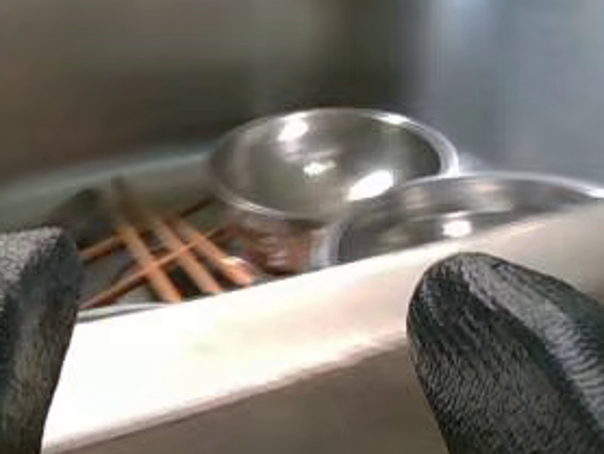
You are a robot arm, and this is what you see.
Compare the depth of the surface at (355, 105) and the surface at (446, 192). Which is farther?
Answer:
the surface at (355, 105)
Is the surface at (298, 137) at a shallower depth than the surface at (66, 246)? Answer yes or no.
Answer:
no
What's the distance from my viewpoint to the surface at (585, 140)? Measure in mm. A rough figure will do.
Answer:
514 mm
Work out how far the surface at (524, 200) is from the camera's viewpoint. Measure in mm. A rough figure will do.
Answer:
436 mm
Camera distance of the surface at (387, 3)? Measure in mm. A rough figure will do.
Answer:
595 mm
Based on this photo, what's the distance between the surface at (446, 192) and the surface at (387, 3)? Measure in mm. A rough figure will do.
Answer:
199 mm
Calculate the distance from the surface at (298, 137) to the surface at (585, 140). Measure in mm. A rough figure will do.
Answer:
173 mm
